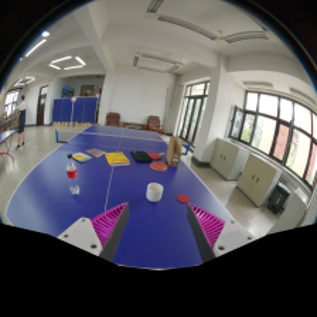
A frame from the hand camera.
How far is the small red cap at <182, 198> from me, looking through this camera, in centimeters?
About 75.1 cm from the camera.
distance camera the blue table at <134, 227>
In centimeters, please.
49.3 cm, roughly.
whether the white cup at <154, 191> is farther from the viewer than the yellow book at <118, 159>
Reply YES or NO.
NO
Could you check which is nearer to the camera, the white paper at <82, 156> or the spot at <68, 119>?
It looks like the white paper at <82, 156> is nearer.
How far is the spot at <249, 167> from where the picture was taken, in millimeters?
About 2263 mm.
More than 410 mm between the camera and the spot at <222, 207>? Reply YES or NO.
YES
